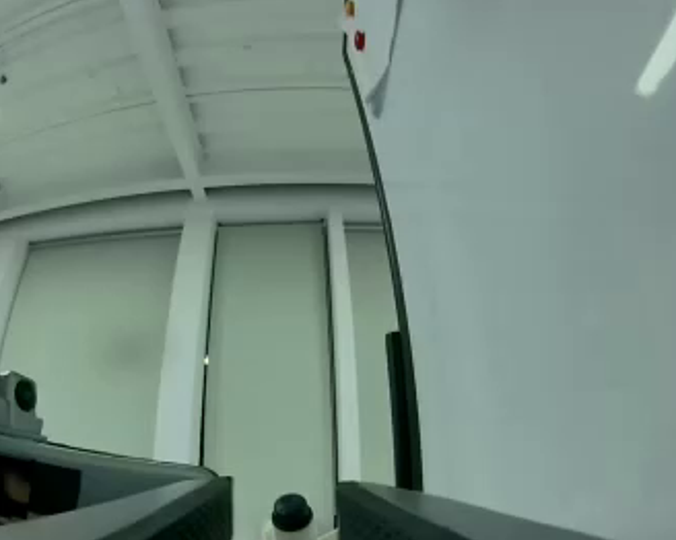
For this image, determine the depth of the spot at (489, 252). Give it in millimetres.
~172 millimetres
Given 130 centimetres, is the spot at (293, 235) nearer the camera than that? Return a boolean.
False
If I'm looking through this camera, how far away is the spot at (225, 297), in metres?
~1.889 metres
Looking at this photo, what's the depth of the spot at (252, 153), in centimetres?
~202.3 centimetres
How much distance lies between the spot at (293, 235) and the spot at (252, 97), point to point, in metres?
~0.918 metres
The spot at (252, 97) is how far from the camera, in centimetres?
~170.3 centimetres
